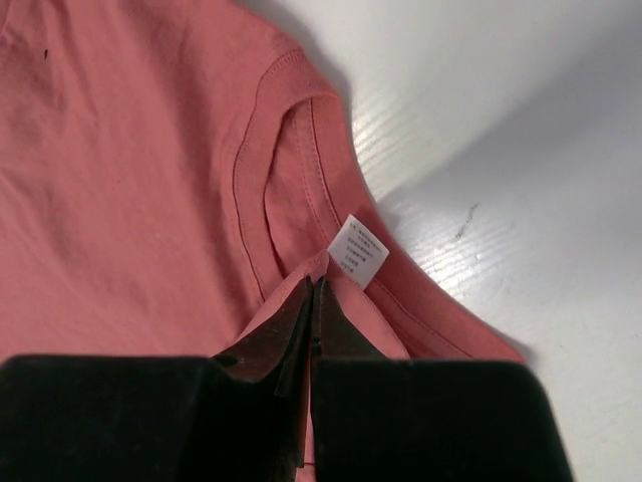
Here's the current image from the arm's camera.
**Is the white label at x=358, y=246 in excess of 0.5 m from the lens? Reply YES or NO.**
NO

